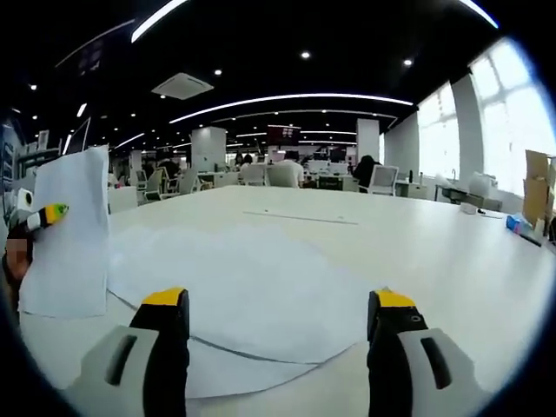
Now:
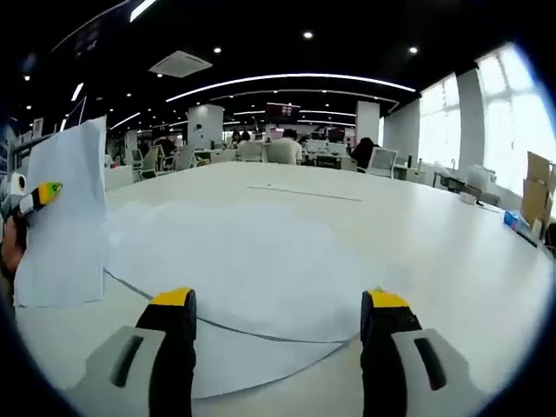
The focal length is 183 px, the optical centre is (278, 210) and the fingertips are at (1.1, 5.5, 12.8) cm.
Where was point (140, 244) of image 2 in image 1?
[141, 268]
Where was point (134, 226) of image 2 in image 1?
[135, 248]
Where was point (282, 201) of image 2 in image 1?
[279, 227]
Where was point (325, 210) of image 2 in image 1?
[320, 236]
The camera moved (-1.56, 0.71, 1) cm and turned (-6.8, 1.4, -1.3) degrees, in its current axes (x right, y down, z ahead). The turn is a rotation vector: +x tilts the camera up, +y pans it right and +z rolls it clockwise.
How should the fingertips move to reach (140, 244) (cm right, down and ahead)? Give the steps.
In image 1: (141, 268)
Lens distortion: too large to triangulate
Depth by eye ≈ 18.1 cm
Right of the camera ≈ -17.5 cm
Down from the camera ≈ 4.3 cm
From the fingertips = (right, down, depth) - fingertips = (-17.5, 4.3, 18.1) - (1.1, 5.5, 12.8) = (-18.6, -1.2, 5.3) cm
Between the fingers? no
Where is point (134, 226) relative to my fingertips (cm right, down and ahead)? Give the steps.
In image 1: (135, 248)
Lens distortion: too large to triangulate
Depth by eye ≈ 22.4 cm
Right of the camera ≈ -22.9 cm
Down from the camera ≈ 2.5 cm
From the fingertips = (right, down, depth) - fingertips = (-22.9, 2.5, 22.4) - (1.1, 5.5, 12.8) = (-24.0, -3.0, 9.6) cm
Between the fingers? no
